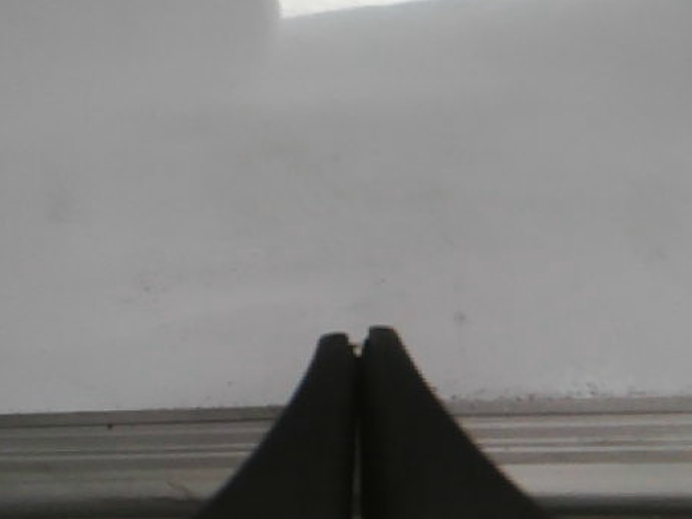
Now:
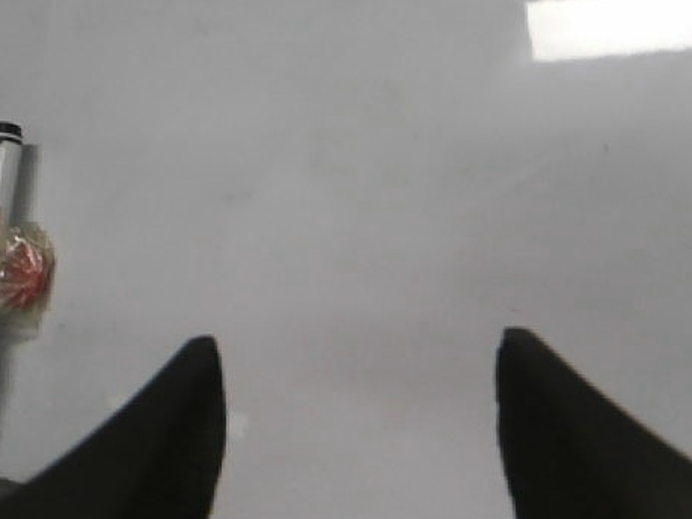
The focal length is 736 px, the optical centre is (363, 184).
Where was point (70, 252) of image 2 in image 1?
out of view
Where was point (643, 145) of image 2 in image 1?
out of view
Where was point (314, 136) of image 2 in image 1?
out of view
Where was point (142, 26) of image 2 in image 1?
out of view
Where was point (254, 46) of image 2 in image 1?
out of view
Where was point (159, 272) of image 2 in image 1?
out of view
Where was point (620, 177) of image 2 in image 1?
out of view
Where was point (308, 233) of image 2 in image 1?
out of view
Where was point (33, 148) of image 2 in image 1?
out of view
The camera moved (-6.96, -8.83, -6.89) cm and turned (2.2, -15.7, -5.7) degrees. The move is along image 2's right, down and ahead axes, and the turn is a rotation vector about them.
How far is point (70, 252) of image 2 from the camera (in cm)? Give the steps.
Same point in image 1: out of view, so can't triangulate
Depth by eye ~ 34.1 cm
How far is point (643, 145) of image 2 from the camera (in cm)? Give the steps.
Same point in image 1: out of view, so can't triangulate
Depth by eye ~ 25.5 cm
